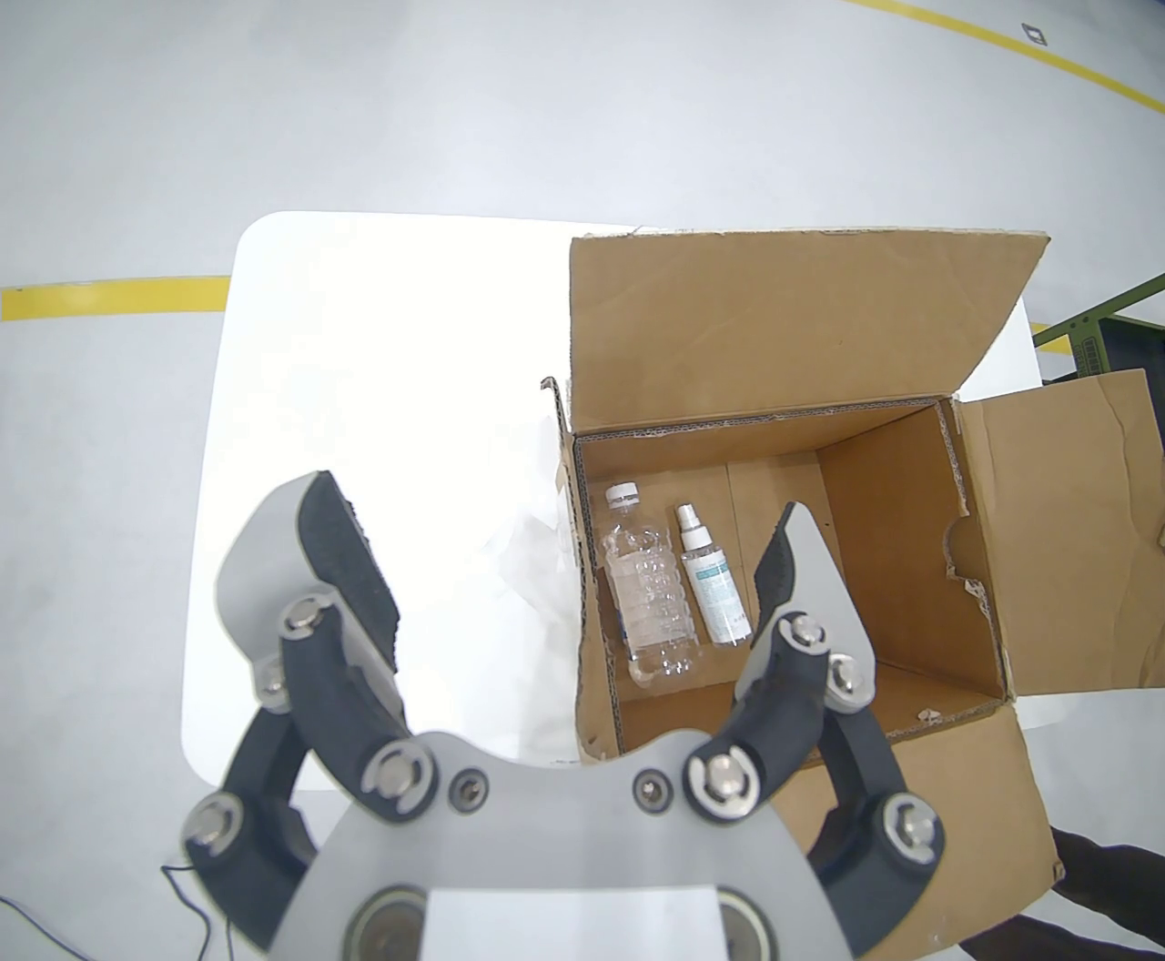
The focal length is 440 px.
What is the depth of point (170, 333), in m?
1.047
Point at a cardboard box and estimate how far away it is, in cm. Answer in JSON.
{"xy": [742, 375], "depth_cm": 28.2}
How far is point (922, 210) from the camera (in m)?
1.354
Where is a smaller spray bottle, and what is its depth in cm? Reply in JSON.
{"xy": [705, 565], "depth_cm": 41.5}
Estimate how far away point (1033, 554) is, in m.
0.296
